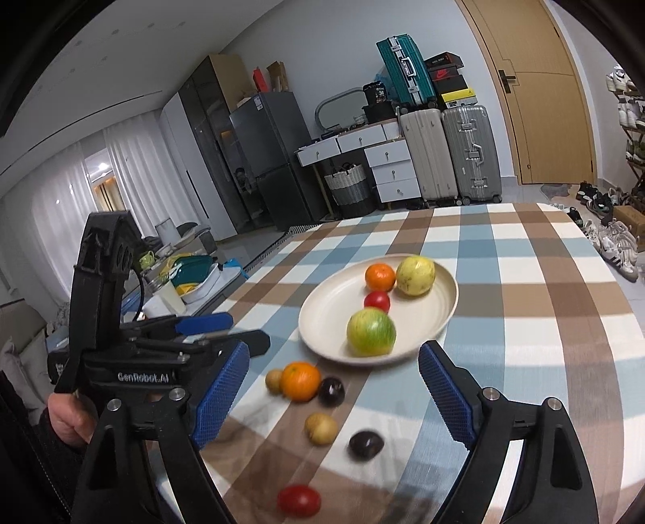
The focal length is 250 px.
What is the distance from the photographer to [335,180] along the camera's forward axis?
7.966 feet

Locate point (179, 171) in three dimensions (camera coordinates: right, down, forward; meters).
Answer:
(-2.581, -1.799, 3.274)

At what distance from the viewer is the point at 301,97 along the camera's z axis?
2.511 m

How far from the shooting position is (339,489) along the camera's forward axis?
0.145m

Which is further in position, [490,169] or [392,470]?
[490,169]

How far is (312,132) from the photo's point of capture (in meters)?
2.797

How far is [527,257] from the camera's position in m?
0.300

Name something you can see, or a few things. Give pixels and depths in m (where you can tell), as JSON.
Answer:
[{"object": "cream plate", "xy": [331, 319], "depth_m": 0.340}, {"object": "red tomato", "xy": [298, 500]}]

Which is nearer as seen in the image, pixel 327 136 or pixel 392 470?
pixel 392 470

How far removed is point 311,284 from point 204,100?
148.64 inches

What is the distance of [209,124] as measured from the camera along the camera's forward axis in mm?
2766

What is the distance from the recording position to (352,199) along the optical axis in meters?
2.478

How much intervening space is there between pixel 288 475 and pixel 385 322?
0.176 metres

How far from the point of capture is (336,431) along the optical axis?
18.9 cm

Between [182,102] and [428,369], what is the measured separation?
172.42 inches

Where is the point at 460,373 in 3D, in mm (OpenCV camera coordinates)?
(49, 37, 83)

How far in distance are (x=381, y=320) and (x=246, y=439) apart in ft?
0.632

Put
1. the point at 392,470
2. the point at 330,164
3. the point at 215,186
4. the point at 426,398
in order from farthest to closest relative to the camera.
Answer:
the point at 215,186
the point at 330,164
the point at 426,398
the point at 392,470
